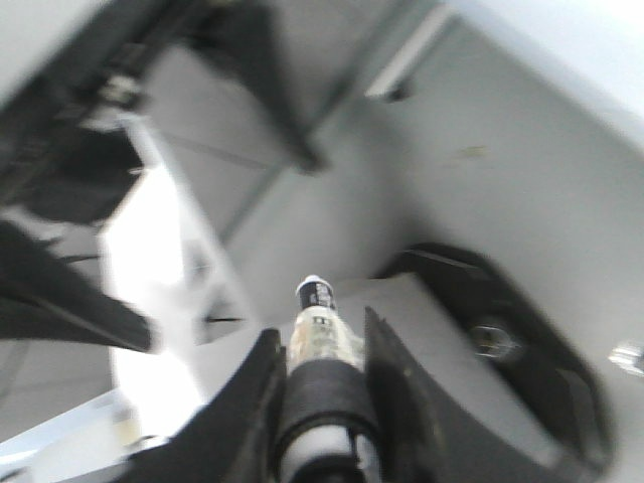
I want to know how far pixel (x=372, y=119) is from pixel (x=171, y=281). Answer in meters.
Around 0.789 m.
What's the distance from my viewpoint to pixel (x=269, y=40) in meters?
Around 0.204 m.
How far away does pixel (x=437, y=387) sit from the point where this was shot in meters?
Around 0.081 m.
